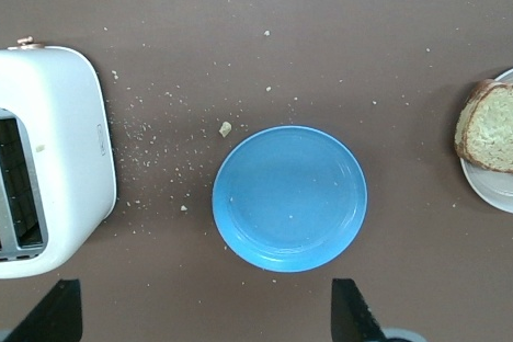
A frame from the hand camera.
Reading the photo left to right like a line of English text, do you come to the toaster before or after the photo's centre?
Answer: Before.
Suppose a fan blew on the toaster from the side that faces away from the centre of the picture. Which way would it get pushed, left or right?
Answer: Right.
